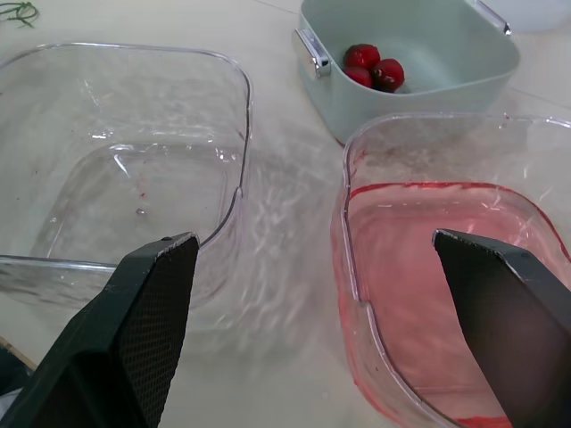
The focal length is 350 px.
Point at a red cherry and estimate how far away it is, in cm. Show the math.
Position in the image: (359, 55)
Endpoints: (346, 53), (380, 58)
Apparent span = sqrt((380 - 346)^2 + (58 - 53)^2) = 34 px
Physical span ≈ 3.2 cm
Depth = focal length * physical span / apparent span = 350 * 3.2 / 34 = 32.9 cm
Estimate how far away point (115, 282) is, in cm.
6.7
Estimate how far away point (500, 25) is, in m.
0.272
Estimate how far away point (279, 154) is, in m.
0.264
